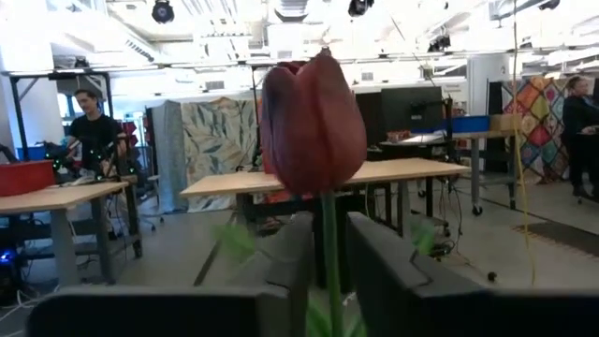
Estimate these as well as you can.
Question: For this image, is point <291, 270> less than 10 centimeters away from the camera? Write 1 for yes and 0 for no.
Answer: 1

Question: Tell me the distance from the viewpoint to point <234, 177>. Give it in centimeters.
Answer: 229.4 centimeters

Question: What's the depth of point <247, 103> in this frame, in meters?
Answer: 4.665 meters

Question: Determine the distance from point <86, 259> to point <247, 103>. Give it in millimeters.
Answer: 2929 millimeters

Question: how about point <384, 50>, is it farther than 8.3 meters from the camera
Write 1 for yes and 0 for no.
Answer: 0

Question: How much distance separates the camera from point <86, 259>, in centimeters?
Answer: 261.6 centimeters

